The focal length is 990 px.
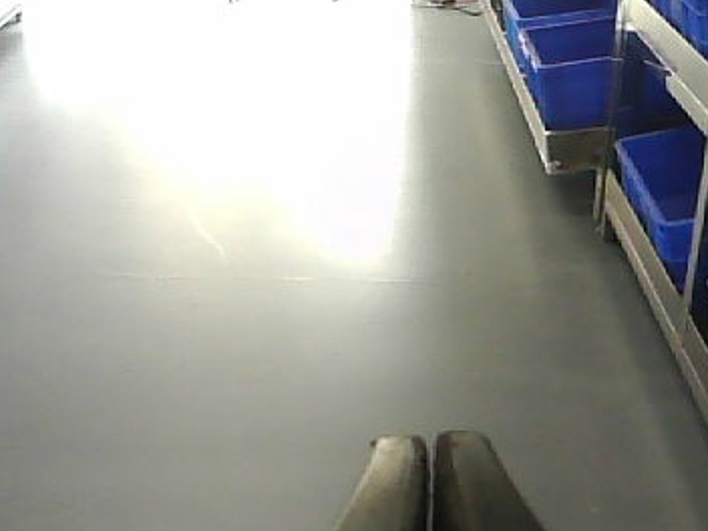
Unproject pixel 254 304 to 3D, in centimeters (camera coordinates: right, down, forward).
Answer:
(-21.5, 8.6, 217.9)

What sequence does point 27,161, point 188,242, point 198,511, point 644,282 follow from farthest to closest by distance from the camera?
point 27,161, point 188,242, point 644,282, point 198,511

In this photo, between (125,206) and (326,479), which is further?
(125,206)

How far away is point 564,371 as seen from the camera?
6.299 feet

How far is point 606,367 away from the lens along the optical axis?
6.312 ft

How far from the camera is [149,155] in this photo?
300.7 cm

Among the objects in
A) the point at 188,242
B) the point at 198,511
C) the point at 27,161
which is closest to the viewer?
the point at 198,511

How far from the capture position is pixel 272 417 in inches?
70.92

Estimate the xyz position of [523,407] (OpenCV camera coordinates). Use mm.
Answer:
(313, 263, 1822)

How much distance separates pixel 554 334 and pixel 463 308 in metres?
0.214

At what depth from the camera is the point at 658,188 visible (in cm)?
206.5

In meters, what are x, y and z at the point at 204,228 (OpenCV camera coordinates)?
(-0.376, -0.094, 2.547)

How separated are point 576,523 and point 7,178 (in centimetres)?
192.4

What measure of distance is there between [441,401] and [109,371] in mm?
635

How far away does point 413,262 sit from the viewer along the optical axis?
236.1 centimetres

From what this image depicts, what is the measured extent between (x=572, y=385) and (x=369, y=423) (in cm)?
40.1

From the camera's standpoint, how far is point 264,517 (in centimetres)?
156.6

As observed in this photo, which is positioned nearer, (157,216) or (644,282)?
(644,282)

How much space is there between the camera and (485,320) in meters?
2.100

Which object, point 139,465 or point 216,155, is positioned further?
point 216,155

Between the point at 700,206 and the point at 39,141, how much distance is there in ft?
7.004

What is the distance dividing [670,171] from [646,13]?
0.346m

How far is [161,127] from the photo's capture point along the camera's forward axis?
127.09 inches
